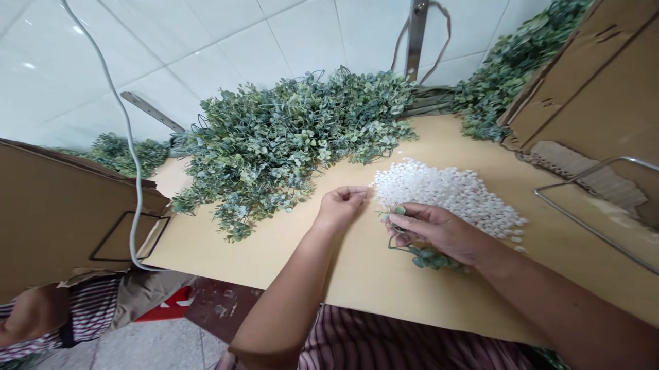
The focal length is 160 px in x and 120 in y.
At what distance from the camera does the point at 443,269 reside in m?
0.212

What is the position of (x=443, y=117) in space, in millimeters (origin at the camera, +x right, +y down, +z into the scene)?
(306, -232, 413)

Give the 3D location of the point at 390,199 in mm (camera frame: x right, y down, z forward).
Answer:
(121, 33, 295)

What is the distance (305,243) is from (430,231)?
0.153 metres

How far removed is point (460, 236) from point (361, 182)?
21.1 centimetres

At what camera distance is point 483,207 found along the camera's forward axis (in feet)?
0.797

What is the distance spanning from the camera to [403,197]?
0.286m

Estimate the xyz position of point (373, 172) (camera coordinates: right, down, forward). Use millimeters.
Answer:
(108, -40, 357)

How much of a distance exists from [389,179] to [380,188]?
3.5 centimetres

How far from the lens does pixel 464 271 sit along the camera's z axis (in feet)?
0.624

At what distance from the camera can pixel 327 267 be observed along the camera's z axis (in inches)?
9.05

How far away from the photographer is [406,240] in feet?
0.703

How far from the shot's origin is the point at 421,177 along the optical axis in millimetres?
295

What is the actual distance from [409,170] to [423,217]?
165 millimetres

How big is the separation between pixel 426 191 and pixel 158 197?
739 millimetres

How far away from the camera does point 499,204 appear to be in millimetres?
241

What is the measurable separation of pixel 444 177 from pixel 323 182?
236 millimetres

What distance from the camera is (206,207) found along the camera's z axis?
1.591 ft
